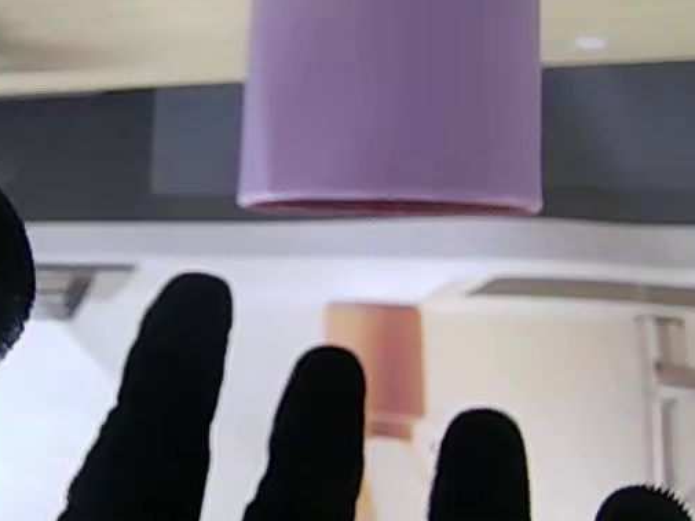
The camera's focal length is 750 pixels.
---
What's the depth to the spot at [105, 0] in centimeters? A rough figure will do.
roughly 33 centimetres
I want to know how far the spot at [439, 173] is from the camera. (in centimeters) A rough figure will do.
roughly 15 centimetres
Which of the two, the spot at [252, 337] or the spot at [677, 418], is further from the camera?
the spot at [252, 337]
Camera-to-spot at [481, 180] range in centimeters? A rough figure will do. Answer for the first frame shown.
roughly 15 centimetres
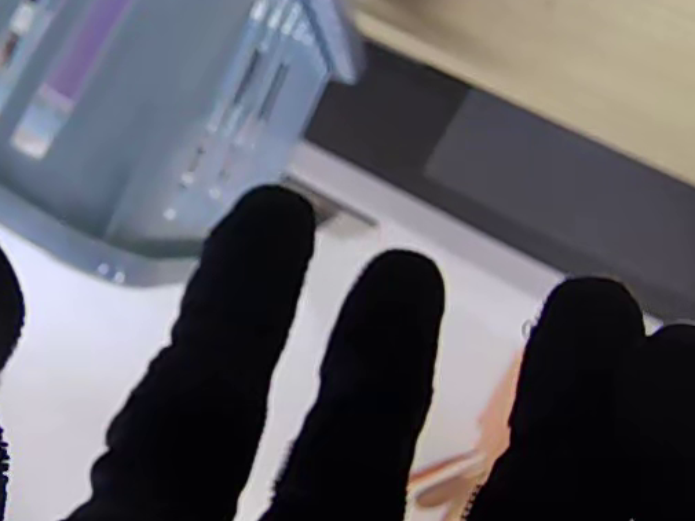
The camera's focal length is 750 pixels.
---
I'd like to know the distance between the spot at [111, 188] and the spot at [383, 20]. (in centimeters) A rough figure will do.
roughly 36 centimetres
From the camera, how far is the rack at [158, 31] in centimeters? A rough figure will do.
roughly 24 centimetres
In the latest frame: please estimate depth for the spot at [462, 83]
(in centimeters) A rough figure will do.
roughly 63 centimetres
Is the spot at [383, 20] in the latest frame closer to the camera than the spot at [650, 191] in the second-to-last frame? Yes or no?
no
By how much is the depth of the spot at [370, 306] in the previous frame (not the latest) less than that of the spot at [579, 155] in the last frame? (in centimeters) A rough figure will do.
8 centimetres
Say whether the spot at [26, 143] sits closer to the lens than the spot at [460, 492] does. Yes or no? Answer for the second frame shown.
yes
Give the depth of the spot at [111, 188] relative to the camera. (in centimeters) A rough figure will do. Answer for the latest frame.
roughly 24 centimetres
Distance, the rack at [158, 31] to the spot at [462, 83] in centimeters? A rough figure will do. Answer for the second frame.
roughly 42 centimetres
